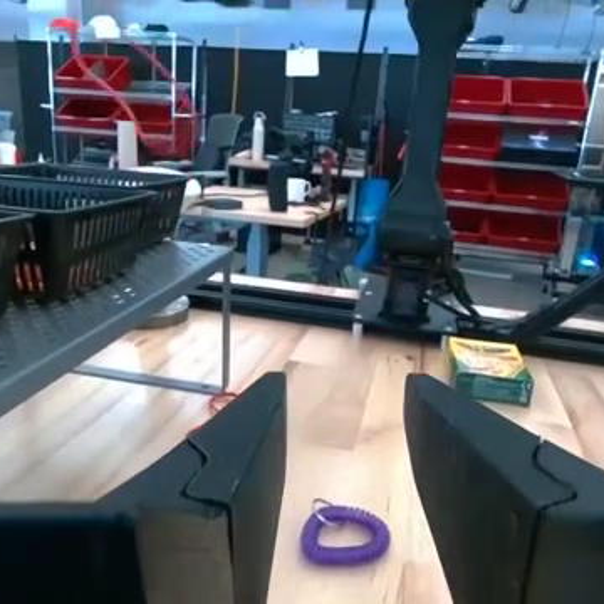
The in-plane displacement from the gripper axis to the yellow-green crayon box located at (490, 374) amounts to 17.1 centimetres right and 18.3 centimetres down.
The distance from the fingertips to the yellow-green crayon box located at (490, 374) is 44.7 centimetres.
